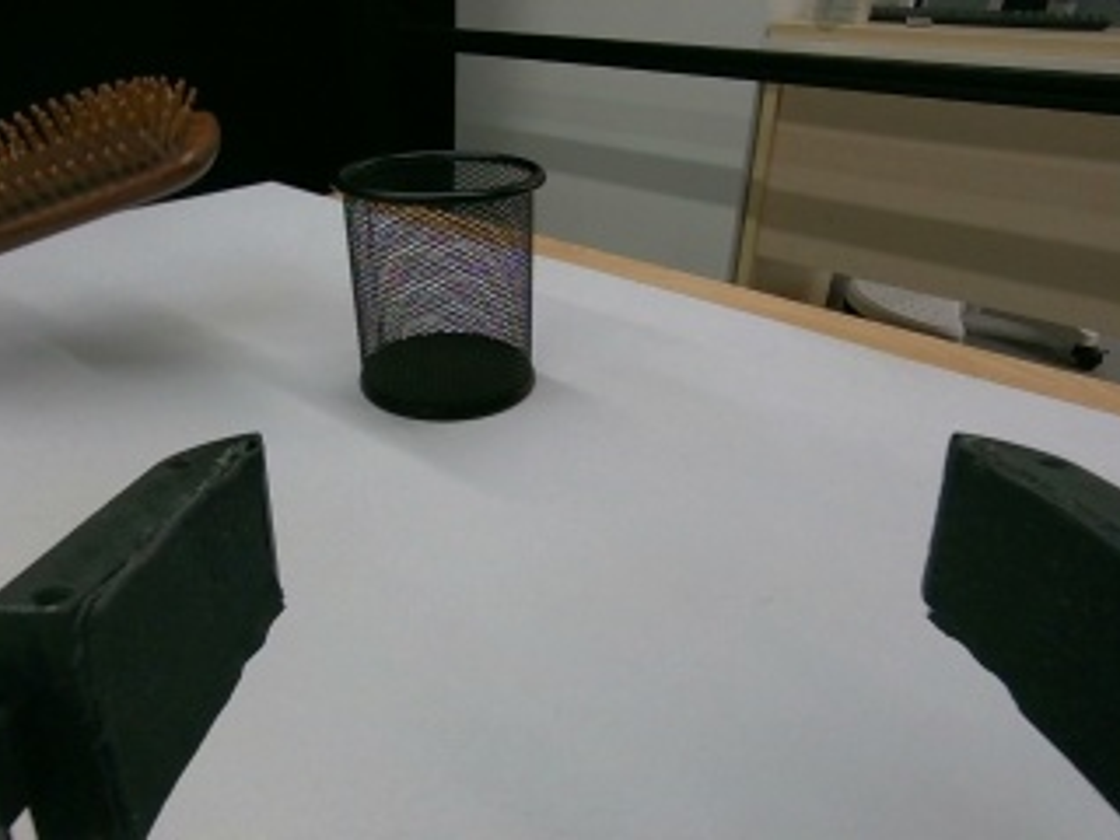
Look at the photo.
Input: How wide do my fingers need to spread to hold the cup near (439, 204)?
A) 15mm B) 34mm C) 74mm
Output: C) 74mm
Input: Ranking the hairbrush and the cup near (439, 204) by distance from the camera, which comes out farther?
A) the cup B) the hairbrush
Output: B) the hairbrush
